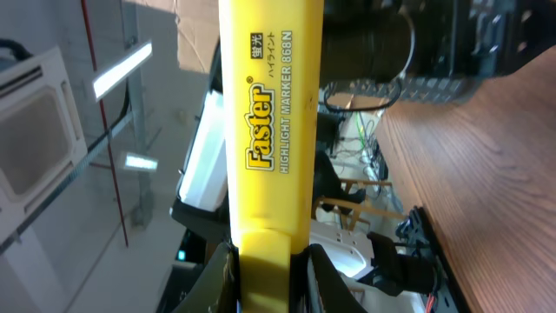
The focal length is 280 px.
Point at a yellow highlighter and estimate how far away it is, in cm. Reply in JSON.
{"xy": [271, 29], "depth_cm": 6.7}
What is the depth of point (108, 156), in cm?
396.8
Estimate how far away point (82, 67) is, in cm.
327.0
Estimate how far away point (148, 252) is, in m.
4.48
